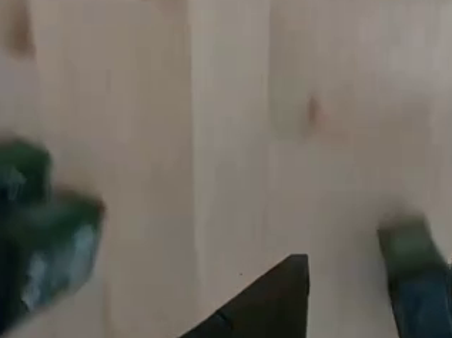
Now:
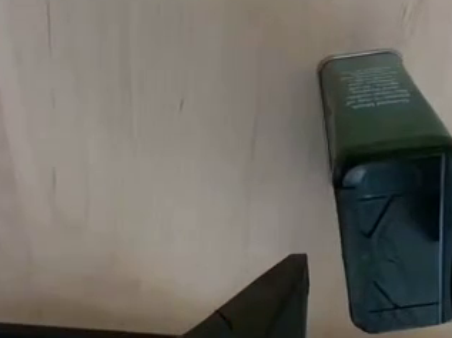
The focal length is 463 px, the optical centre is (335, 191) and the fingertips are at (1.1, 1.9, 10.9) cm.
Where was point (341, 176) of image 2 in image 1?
[394, 283]
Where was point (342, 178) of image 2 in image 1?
[395, 284]
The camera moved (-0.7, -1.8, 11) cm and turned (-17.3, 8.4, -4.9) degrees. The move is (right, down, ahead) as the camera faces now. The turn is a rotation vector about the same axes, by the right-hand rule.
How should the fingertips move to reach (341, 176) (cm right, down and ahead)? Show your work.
Match in image 1: (394, 283)
Lens distortion: small, but the point shifts too little to triangulate reliably
Estimated depth ≈ 10.3 cm
Right of the camera = (x - centre x) * depth / focal length = (341 - 335) * 10.3 / 463 = 0.1 cm
Down from the camera = (y - centre y) * depth / focal length = (176 - 191) * 10.3 / 463 = -0.3 cm
Offset = (right, down, depth) - fingertips = (0.1, -0.3, 10.3) - (1.1, 1.9, 10.9) = (-1.0, -2.2, -0.6) cm
Is that point where the fingertips would close? no
